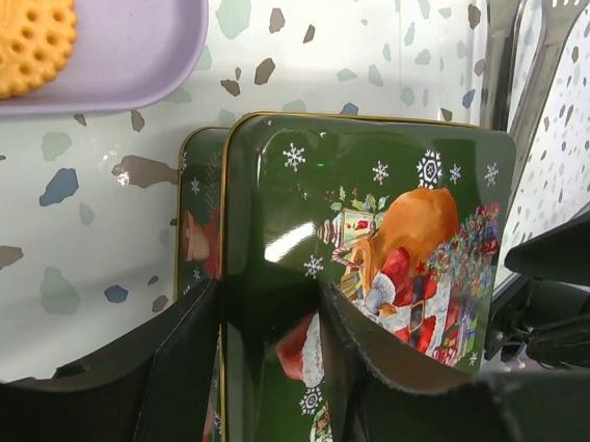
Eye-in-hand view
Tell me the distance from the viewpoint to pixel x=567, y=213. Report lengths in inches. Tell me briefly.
Seen from the camera, pixel x=567, y=213 lies at a depth of 21.9 in.
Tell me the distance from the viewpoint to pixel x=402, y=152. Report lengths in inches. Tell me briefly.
Seen from the camera, pixel x=402, y=152 lies at a depth of 6.4 in.
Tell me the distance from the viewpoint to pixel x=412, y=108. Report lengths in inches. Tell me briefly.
Seen from the camera, pixel x=412, y=108 lies at a depth of 10.4 in.
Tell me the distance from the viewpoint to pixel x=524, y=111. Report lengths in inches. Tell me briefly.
Seen from the camera, pixel x=524, y=111 lies at a depth of 13.4 in.
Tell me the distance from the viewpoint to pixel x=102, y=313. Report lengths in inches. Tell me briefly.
Seen from the camera, pixel x=102, y=313 lies at a depth of 6.4 in.
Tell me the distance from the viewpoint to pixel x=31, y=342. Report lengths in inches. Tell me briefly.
Seen from the camera, pixel x=31, y=342 lies at a depth of 5.8 in.
